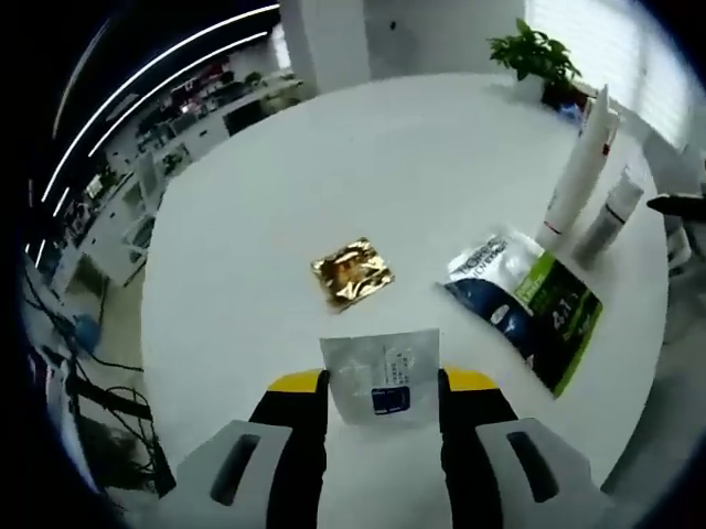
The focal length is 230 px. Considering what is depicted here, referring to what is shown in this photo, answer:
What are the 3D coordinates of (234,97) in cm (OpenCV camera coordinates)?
(-190.1, -235.2, 204.0)

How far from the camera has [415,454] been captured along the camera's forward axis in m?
0.129

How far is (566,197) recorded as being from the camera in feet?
0.490

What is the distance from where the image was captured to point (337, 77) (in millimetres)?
1875

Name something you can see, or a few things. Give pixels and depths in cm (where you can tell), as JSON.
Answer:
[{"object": "potted plant", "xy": [537, 55]}, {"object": "gold foil sachet", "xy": [352, 272], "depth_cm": 22.3}, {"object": "green-and-blue packet", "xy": [527, 303], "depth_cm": 17.6}, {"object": "white sachet", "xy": [383, 375], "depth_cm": 12.3}, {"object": "round white table", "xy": [331, 176], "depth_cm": 32.5}]

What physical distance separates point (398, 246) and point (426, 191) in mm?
98

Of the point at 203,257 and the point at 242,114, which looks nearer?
the point at 203,257

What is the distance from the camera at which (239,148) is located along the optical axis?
0.519m

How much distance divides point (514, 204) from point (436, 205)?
0.348 feet

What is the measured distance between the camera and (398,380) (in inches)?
4.84

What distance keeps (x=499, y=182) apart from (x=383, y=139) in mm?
224

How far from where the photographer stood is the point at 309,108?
0.626 metres

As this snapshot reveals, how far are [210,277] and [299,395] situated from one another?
25.4 cm

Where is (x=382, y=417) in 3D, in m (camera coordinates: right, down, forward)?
(0.004, 0.088, 0.123)

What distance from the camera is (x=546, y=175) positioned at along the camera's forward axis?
0.284 meters

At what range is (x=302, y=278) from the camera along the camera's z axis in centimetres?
22.7

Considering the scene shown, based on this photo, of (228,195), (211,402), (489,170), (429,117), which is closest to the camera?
(211,402)
